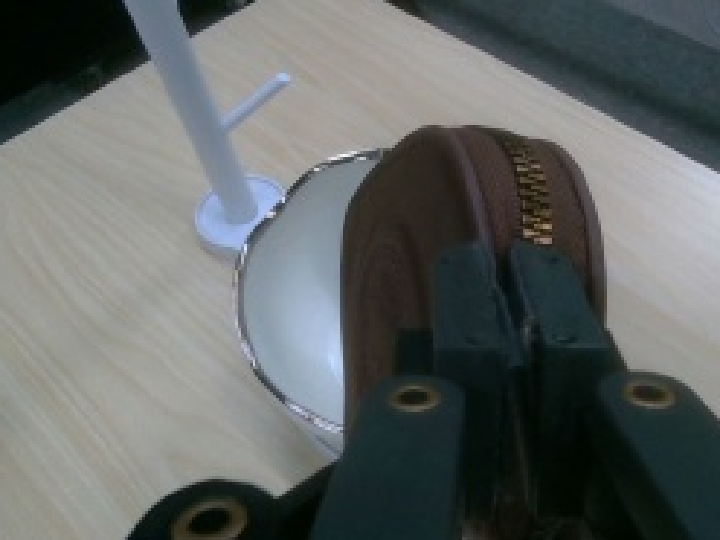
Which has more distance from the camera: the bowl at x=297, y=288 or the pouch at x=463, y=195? Probably the bowl.
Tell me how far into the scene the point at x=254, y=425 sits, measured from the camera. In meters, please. Close to 0.341 meters.
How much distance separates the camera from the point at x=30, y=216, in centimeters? Its depth is about 44.5 centimeters.
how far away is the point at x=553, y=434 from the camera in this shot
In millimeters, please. The depth is 78 millimeters.
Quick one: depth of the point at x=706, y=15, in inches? I'd estimate 59.1 inches.
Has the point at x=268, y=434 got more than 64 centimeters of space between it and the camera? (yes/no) no
